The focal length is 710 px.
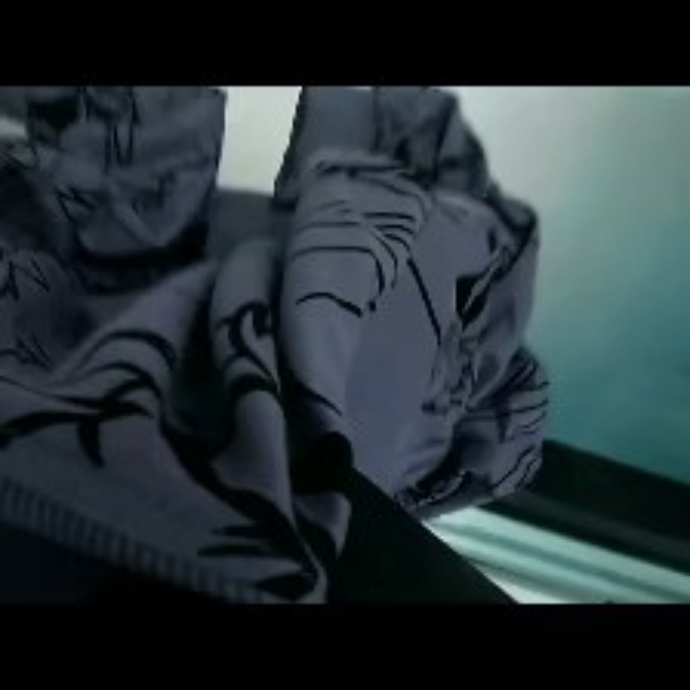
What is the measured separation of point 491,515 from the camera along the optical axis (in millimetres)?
555

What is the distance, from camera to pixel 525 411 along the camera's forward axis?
0.457 meters

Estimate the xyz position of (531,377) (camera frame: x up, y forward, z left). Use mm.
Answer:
(4, 456, -150)

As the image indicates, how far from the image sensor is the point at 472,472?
465 mm

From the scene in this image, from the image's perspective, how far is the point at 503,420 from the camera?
1.504ft

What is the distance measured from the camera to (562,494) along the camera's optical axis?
1.791 feet

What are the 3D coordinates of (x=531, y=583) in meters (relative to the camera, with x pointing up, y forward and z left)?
(-0.162, 0.570, -0.187)

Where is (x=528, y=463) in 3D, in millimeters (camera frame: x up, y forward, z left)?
(-53, 466, -151)

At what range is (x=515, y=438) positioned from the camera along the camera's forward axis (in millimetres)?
458

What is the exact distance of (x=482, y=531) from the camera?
561 millimetres

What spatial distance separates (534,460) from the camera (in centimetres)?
46.8

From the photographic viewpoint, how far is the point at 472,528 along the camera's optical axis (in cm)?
56.0
